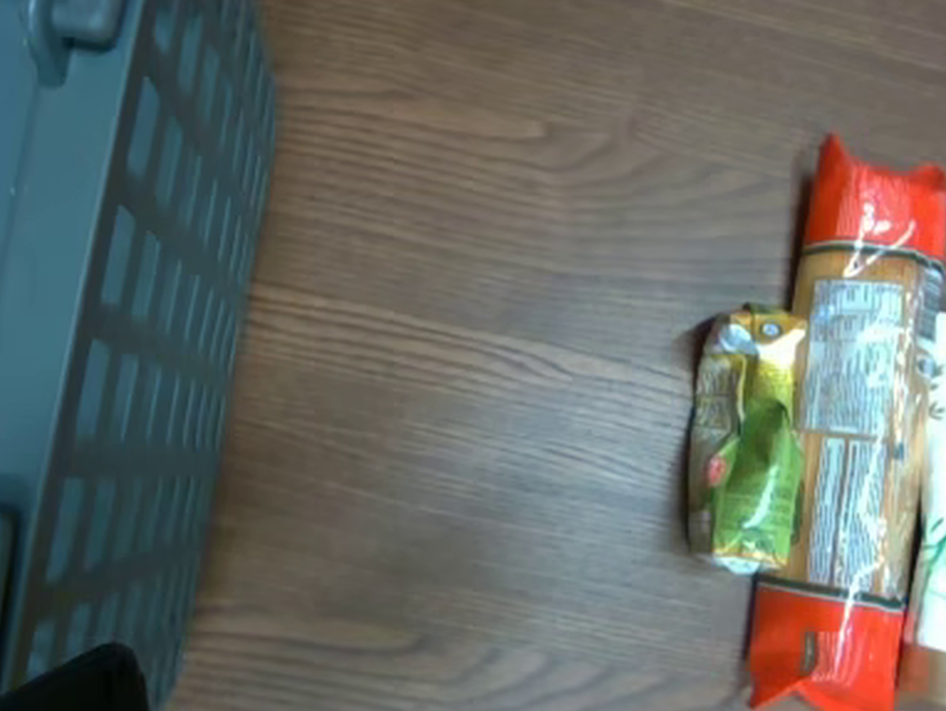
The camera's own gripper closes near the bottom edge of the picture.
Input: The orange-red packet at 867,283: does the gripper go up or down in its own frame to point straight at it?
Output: down
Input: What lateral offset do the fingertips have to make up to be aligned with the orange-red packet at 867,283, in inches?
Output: 6.4 inches right
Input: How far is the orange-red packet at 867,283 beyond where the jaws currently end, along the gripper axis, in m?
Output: roughly 0.334 metres
